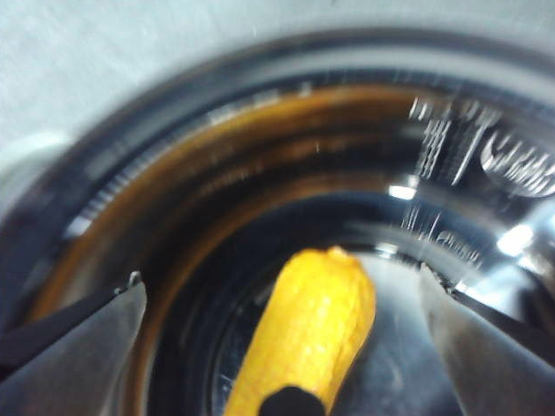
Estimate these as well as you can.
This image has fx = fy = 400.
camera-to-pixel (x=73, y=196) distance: 137 mm.
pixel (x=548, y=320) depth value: 160 mm.
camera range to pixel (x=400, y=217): 189 mm.
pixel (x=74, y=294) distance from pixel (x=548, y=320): 182 mm.
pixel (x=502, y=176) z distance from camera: 148 mm.
